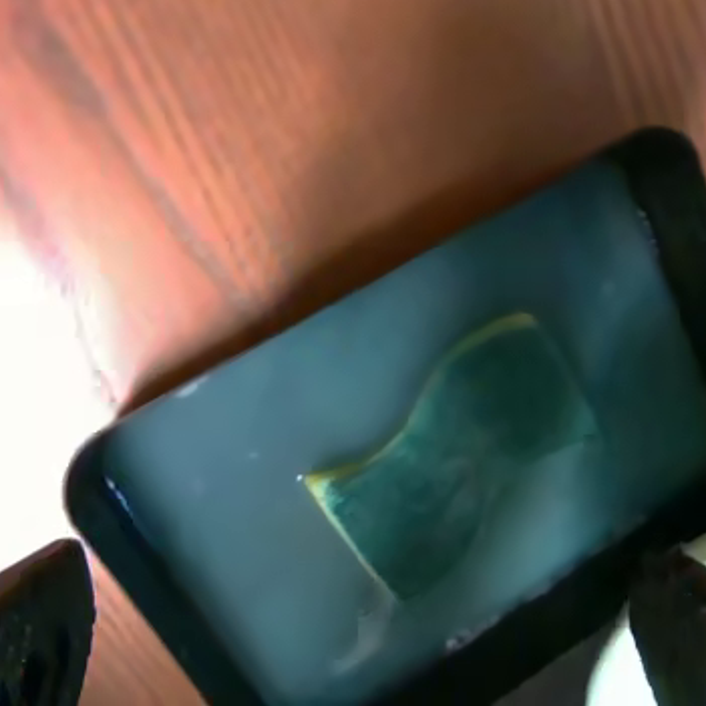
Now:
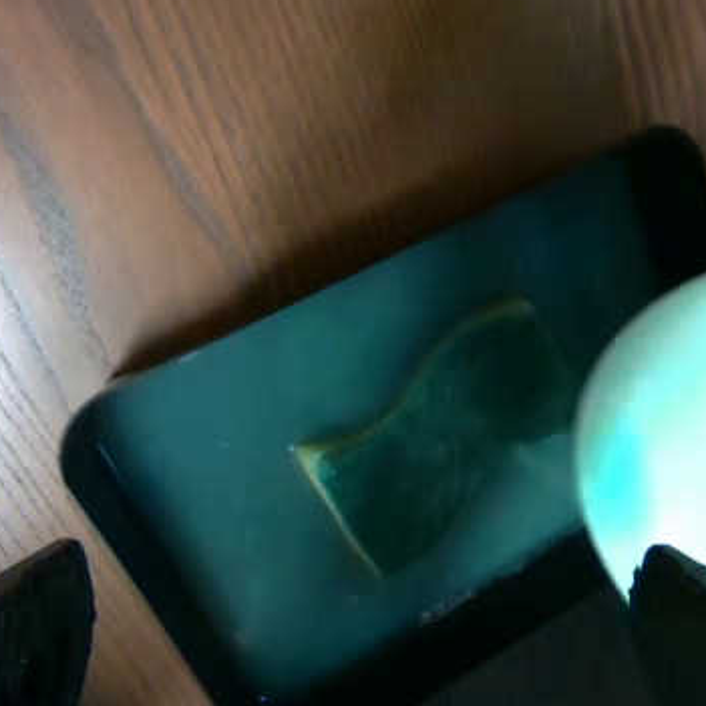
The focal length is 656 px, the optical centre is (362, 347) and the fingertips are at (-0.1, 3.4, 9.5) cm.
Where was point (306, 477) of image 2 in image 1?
[316, 506]
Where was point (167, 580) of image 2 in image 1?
[180, 613]
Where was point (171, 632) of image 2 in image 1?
[184, 665]
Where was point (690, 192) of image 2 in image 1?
[690, 191]
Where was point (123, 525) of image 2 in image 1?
[134, 563]
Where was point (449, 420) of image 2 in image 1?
[456, 439]
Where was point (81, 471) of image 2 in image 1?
[88, 507]
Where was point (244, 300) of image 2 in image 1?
[244, 331]
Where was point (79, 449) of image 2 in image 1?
[86, 485]
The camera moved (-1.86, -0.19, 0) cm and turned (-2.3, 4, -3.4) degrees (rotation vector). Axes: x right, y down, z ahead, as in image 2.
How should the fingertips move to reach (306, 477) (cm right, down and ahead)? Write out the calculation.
Match in image 1: (316, 506)
Lens distortion: small
Without the rotation = (316, 506) rotated by (2.3, -4, 3.4) degrees = (262, 475)
Parallax in x = 262 - 306 = -44 px
Pixels from centre = 262 - 362 = -100 px
Depth = (focal length × move right - pixels from centre × move ahead) / parallax = (656 × (-1.86) - (-100) × 0) / (-44) = (-1220.16 - 0) / (-44) = -1220.16 / (-44) = 27.7 cm
Right of the camera = (x - centre x) × depth / focal length = (306 - 362) × 27.7 / 656 = -2.4 cm
Down from the camera = (y - centre y) × depth / focal length = (477 - 347) × 27.7 / 656 = 5.5 cm
From the fingertips = (right, down, depth) - fingertips = (-2.4, 5.5, 27.7) - (-0.1, 3.4, 9.5) = (-2.3, 2.1, 18.2) cm
Between the fingers? no
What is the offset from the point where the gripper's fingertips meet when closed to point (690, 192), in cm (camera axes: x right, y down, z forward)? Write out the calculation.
Match in image 1: (690, 191)
Lens distortion: small
Without the rotation = (690, 191) rotated by (2.3, -4, 3.4) degrees = (647, 186)
Parallax in x = 647 - 690 = -43 px
Pixels from centre = 647 - 362 = 285 px
Depth = (focal length × move right - pixels from centre × move ahead) / parallax = (656 × (-1.86) - 285 × 0) / (-43) = (-1220.16 - 0) / (-43) = -1220.16 / (-43) = 28.4 cm
Right of the camera = (x - centre x) × depth / focal length = (690 - 362) × 28.4 / 656 = 14.2 cm
Down from the camera = (y - centre y) × depth / focal length = (192 - 347) × 28.4 / 656 = -6.7 cm
From the fingertips = (right, down, depth) - fingertips = (14.2, -6.7, 28.4) - (-0.1, 3.4, 9.5) = (14.3, -10.1, 18.9) cm
Between the fingers? no
